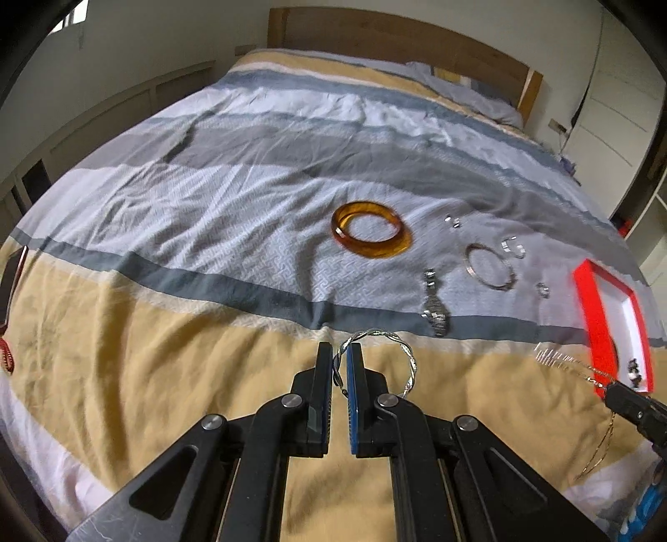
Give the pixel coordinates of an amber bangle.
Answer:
(370, 235)

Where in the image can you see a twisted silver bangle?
[409, 353]

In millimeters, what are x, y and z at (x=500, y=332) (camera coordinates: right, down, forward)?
(150, 45, 202)

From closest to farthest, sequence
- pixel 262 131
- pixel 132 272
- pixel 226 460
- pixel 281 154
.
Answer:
pixel 226 460 < pixel 132 272 < pixel 281 154 < pixel 262 131

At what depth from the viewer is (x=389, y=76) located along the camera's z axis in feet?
3.11

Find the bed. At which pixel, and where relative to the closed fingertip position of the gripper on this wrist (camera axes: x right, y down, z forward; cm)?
(167, 375), offset (-12.1, 3.0, 1.4)

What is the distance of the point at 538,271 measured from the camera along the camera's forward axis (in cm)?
27.0

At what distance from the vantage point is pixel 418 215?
11.10 inches

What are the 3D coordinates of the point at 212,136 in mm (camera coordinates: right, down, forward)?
(-226, -263, 364)

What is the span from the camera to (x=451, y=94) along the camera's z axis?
40.39 inches

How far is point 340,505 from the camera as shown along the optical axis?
11.2 cm

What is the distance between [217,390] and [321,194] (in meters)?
0.23

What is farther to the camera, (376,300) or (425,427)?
(376,300)

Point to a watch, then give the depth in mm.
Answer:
(433, 304), 214 mm

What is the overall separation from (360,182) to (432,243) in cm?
12.3

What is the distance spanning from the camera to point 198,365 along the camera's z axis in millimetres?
154

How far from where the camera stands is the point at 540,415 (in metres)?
0.15

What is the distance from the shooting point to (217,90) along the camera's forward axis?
0.64m

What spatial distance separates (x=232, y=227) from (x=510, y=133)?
1.35 metres

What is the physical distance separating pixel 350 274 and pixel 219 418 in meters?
0.17

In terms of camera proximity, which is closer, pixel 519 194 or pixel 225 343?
pixel 225 343
